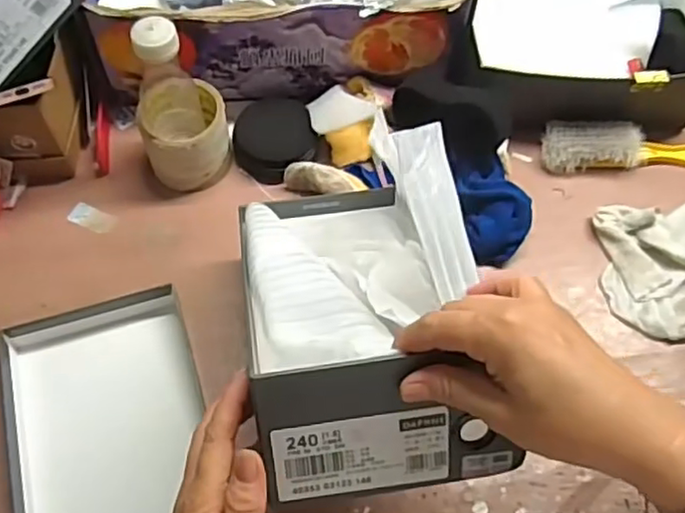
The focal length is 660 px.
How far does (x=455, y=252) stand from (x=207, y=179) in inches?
14.32

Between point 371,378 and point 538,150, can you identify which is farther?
point 538,150

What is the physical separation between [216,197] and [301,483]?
0.39 metres

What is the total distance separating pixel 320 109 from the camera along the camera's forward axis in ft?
2.31

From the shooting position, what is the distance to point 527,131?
73.3 cm

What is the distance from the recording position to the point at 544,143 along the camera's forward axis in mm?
727

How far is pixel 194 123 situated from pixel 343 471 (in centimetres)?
41.0

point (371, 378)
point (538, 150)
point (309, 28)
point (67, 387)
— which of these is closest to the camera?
point (371, 378)

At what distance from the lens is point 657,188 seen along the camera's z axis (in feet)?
2.40

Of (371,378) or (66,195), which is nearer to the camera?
(371,378)

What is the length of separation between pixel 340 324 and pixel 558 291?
1.061 feet

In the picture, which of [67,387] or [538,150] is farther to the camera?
[538,150]

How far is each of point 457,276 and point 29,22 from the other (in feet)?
1.33

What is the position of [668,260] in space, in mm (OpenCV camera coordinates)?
(320, 4, 672)

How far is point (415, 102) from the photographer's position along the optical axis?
2.259 ft

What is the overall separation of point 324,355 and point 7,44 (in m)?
0.39

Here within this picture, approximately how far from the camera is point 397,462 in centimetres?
38.3

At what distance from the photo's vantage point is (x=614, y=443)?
0.995 feet

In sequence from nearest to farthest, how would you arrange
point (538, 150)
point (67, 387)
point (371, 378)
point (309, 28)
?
point (371, 378) < point (67, 387) < point (309, 28) < point (538, 150)

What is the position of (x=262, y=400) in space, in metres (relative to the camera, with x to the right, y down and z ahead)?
(-0.043, 0.078, 0.357)

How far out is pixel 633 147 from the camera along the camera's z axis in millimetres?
706

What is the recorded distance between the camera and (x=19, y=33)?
531 mm

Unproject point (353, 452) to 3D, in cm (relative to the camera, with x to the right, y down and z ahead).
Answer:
(0.6, 11.1, 37.6)
